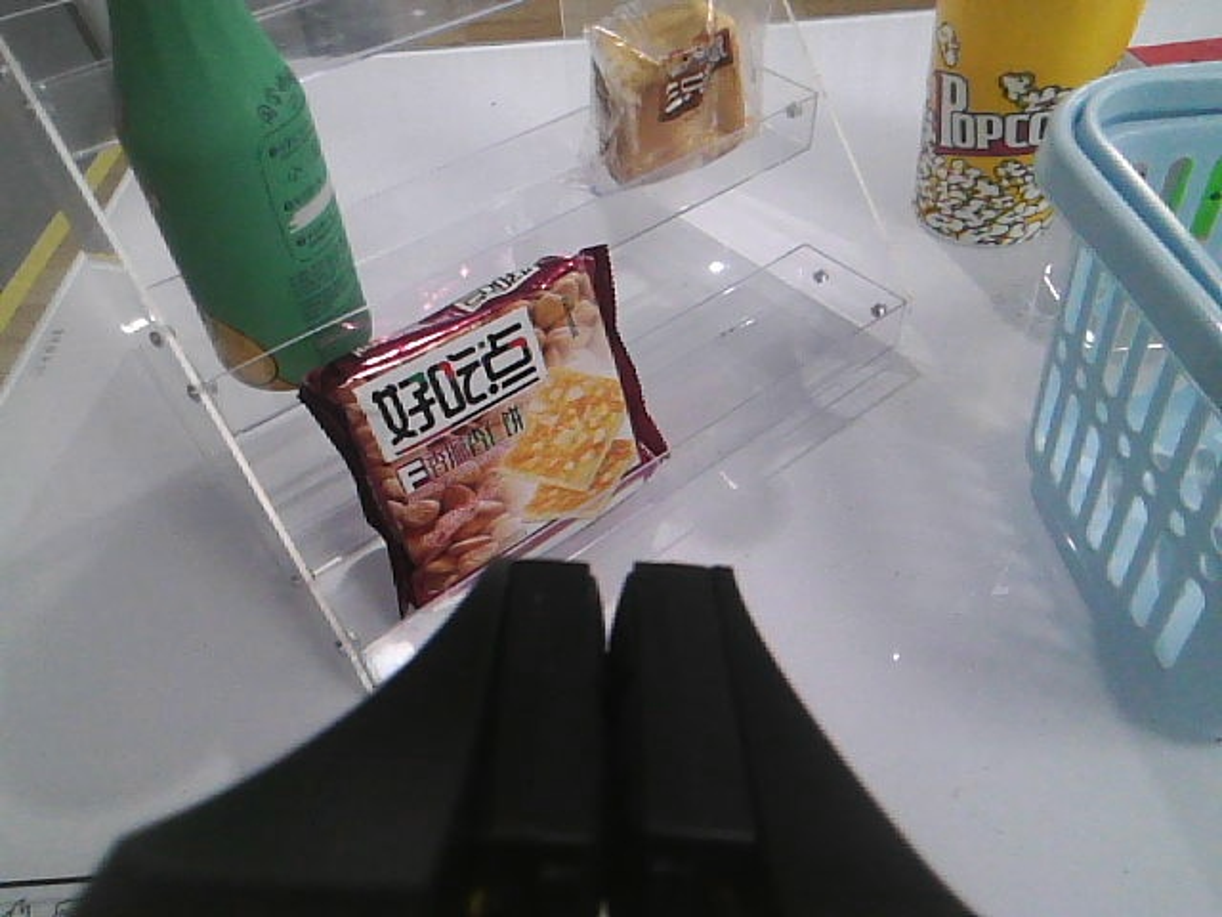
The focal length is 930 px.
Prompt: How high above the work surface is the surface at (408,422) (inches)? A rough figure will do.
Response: 4 inches

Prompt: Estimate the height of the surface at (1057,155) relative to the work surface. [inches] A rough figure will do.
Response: 7 inches

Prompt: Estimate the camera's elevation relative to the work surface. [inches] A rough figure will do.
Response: 14 inches

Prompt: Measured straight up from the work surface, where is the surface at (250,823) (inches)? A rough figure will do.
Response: 12 inches

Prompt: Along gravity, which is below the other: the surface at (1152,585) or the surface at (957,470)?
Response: the surface at (957,470)

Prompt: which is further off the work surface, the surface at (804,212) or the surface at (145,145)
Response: the surface at (145,145)

